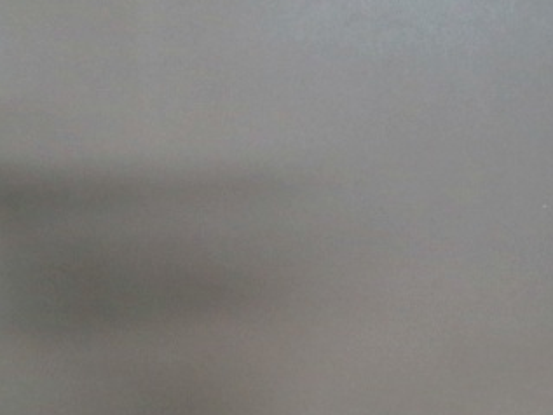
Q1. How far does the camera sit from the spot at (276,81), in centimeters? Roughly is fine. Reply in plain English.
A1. Seen from the camera, the spot at (276,81) lies at a depth of 60 cm.

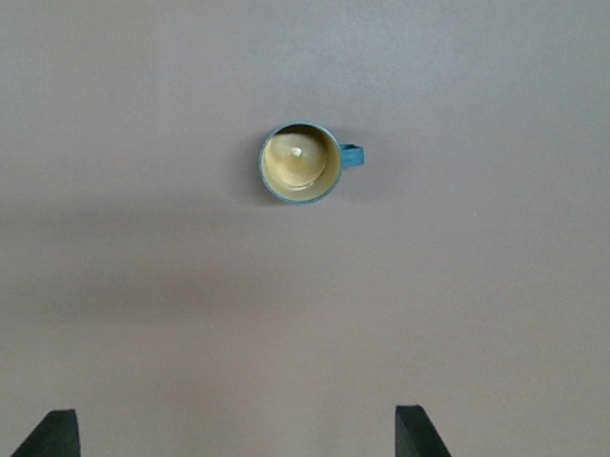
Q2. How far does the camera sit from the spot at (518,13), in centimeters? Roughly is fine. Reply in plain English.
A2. Seen from the camera, the spot at (518,13) lies at a depth of 60 cm.

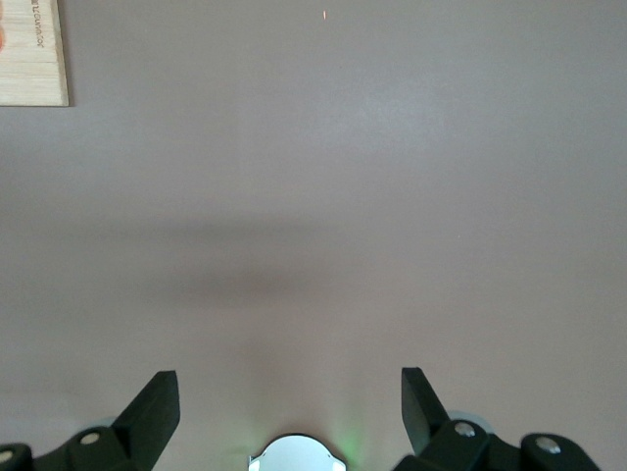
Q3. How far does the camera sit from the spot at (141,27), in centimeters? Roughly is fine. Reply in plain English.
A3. Seen from the camera, the spot at (141,27) lies at a depth of 58 cm.

